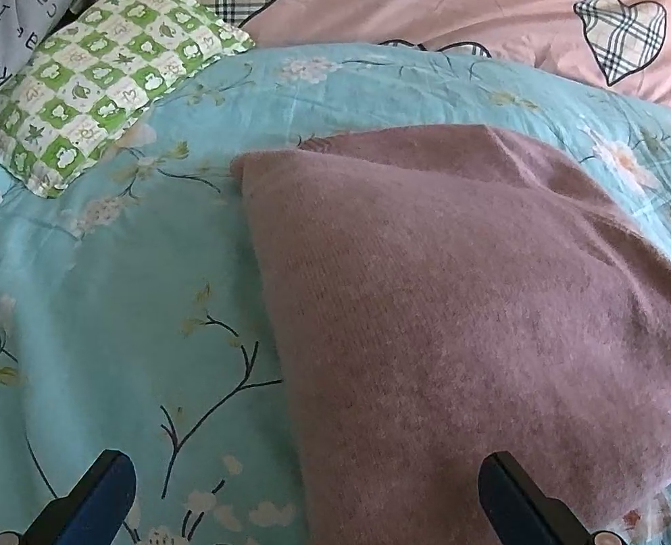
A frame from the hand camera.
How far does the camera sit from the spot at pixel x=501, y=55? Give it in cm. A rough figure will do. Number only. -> 53
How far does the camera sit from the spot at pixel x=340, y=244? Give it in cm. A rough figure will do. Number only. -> 18
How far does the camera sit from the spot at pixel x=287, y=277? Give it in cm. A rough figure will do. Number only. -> 18
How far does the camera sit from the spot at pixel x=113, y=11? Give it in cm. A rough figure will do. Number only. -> 42
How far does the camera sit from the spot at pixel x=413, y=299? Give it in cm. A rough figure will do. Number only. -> 15
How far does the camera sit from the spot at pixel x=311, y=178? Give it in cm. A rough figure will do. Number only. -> 23
